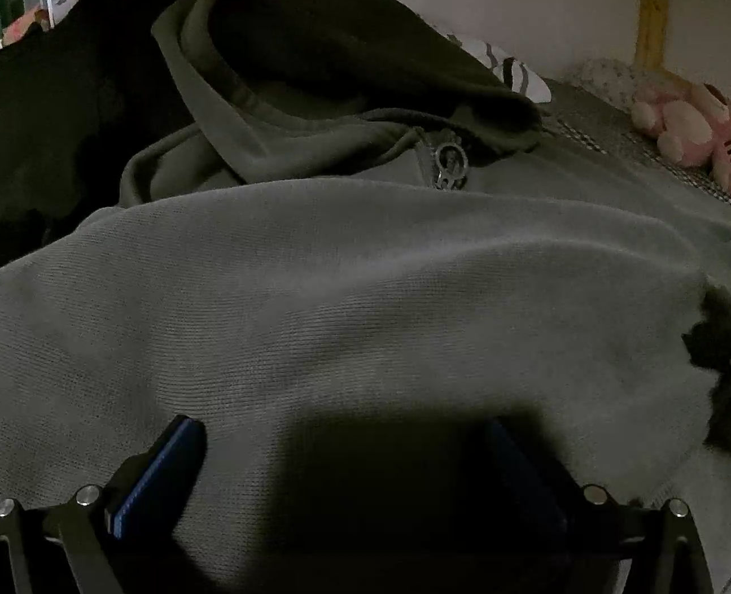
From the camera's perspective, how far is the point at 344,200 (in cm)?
14.7

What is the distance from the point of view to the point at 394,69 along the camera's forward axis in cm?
24.5

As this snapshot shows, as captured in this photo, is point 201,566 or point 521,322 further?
point 521,322

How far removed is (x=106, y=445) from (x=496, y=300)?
0.495ft

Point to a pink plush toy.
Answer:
(686, 123)

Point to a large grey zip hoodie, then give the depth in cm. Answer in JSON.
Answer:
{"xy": [325, 304], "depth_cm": 11.8}

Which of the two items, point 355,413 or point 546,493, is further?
point 355,413

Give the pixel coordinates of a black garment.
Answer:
(27,140)

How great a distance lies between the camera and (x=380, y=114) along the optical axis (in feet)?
0.748

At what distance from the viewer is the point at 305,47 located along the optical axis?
0.211m

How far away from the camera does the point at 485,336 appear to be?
0.120 m

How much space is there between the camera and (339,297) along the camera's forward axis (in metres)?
0.120

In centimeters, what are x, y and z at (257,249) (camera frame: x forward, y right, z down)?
(13.2, -4.2, -1.9)

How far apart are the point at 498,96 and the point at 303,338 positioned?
301 millimetres

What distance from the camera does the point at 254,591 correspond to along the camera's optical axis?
62 mm

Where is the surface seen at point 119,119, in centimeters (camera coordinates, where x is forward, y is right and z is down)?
(15.5, -14.9, -11.6)

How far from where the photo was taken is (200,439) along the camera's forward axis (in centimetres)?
9.2

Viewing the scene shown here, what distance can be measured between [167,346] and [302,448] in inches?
2.42

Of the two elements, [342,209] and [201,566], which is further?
[342,209]
